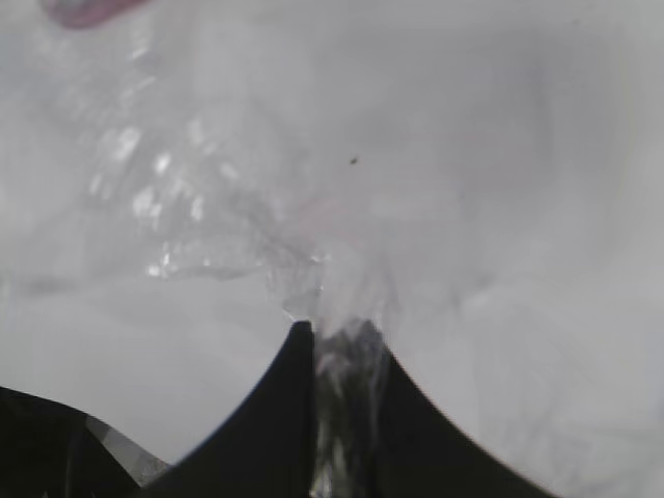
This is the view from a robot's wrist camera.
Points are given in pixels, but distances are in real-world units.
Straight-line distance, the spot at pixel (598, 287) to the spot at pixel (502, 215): 4.1 cm.
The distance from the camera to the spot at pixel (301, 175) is 13.7 cm.
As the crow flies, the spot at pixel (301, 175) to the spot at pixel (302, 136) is 1.1 cm.
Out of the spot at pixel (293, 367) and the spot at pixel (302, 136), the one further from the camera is the spot at pixel (302, 136).
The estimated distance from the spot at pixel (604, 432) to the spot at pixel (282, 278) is 13.5 cm.
